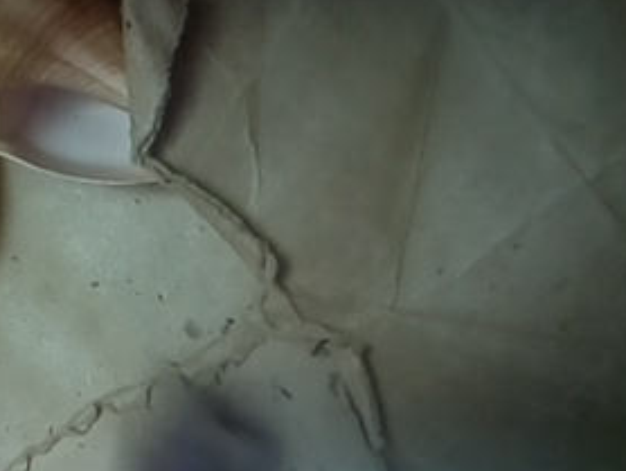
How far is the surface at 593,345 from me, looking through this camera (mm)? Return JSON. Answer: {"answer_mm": 133}
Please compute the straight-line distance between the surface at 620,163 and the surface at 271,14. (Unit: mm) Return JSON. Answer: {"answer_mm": 63}
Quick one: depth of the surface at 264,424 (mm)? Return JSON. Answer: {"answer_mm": 137}
